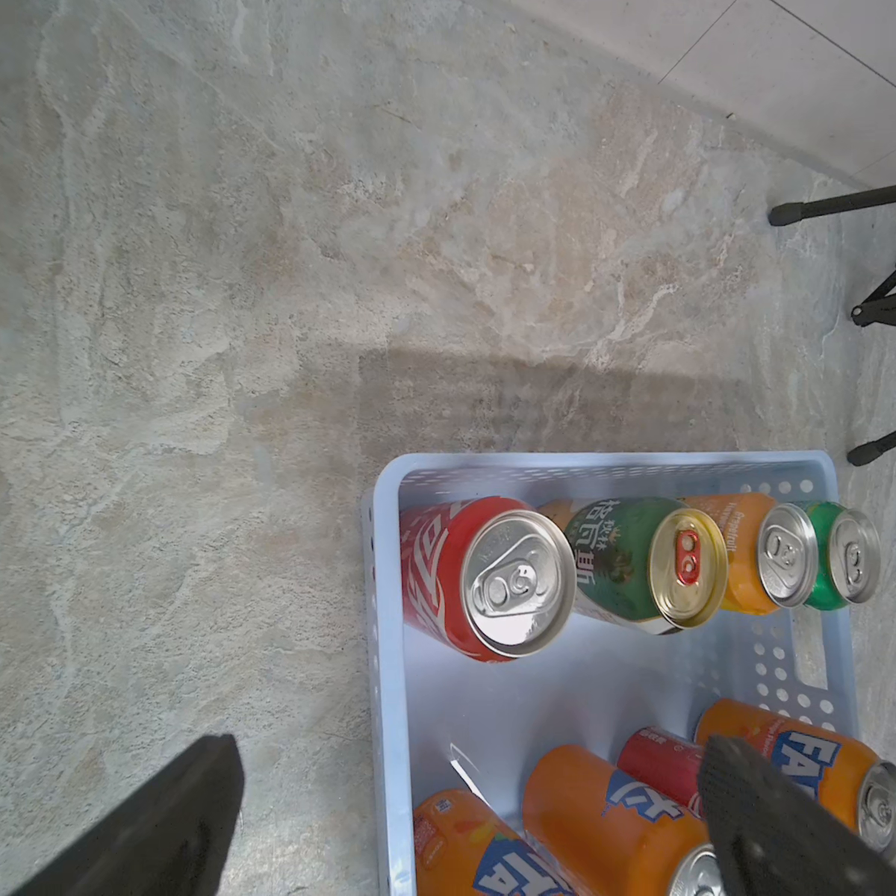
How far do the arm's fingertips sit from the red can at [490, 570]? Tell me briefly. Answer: 9.7 cm from the fingertips.
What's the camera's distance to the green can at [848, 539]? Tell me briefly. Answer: Maybe 30.0 cm.
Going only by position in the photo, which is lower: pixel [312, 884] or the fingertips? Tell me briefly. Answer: Pixel [312, 884] is lower in the photo.
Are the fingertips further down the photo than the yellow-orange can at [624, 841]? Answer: No.
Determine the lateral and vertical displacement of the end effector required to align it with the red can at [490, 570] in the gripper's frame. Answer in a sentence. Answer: It's 0.7 cm right and 3.1 cm down.
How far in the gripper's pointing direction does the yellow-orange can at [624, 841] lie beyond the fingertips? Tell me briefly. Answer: Still 7.6 cm.
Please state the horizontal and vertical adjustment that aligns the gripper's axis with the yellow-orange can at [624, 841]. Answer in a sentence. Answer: Go 7.3 cm right and 16.8 cm down.
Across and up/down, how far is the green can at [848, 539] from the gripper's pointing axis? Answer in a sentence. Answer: Shift 22.7 cm right and 8.2 cm down.
